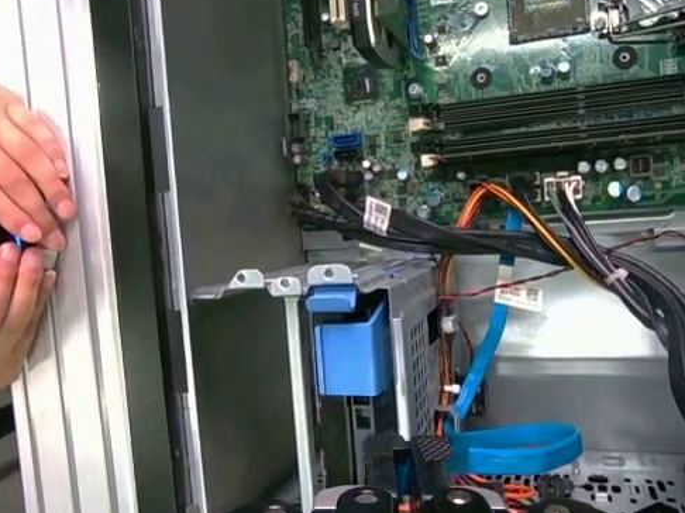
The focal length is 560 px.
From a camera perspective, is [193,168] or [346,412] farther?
[193,168]

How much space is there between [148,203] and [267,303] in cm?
12.5

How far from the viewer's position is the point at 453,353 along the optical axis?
291 mm

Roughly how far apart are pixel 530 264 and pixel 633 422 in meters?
0.125

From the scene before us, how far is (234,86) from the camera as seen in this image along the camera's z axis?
0.280 metres

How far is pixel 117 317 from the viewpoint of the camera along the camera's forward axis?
0.714ft

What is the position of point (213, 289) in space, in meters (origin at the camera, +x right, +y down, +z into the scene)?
(-0.052, 0.013, 0.230)

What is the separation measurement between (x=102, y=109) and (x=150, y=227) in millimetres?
49

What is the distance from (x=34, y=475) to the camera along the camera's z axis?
1.614 ft

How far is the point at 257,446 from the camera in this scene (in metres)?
0.293

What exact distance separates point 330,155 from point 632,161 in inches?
6.79

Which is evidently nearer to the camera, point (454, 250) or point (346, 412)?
point (346, 412)

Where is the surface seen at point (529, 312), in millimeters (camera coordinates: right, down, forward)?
(113, 34, 333)

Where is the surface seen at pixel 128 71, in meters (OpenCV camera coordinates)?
(-0.079, -0.068, 0.207)

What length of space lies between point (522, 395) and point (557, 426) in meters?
0.135

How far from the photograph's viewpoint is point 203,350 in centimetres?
25.5

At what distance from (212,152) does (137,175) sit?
0.046m

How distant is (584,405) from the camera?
12.80 inches

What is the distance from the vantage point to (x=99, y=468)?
0.465 metres

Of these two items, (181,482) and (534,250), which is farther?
(534,250)

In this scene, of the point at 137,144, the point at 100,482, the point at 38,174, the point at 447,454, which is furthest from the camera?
the point at 100,482

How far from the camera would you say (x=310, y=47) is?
1.132 ft

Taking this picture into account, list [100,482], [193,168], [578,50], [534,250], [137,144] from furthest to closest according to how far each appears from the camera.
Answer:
[100,482] → [578,50] → [534,250] → [193,168] → [137,144]
